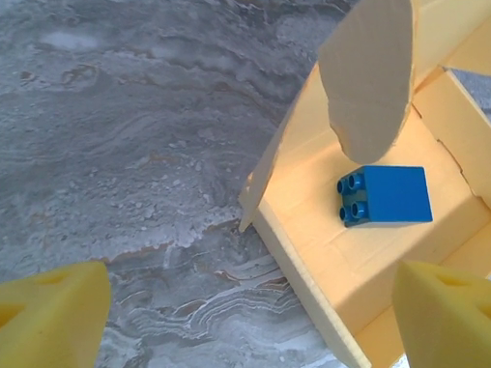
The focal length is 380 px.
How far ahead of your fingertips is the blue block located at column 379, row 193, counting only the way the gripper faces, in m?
0.108
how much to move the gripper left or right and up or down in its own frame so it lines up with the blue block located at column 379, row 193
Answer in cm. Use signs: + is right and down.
(7.1, 4.5)
